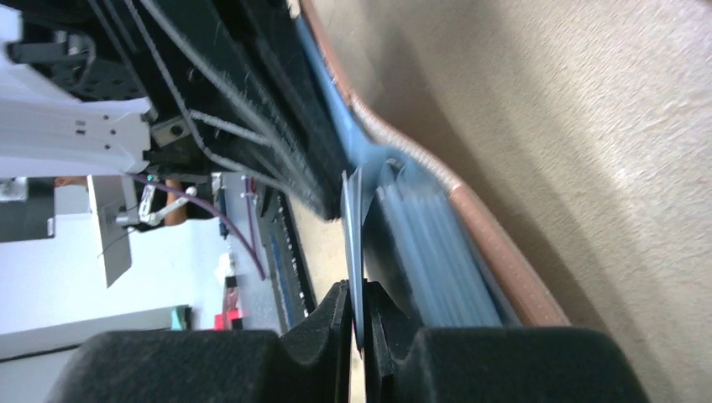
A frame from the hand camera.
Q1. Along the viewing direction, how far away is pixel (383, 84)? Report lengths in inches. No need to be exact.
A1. 8 in

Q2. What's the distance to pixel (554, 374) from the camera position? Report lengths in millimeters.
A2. 31 mm

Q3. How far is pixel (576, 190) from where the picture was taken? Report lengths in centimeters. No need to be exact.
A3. 11 cm

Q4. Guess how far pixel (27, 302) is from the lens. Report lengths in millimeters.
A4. 2254 mm

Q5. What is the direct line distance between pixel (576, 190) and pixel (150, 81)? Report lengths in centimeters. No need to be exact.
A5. 17 cm

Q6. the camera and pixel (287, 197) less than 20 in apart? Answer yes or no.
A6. Yes

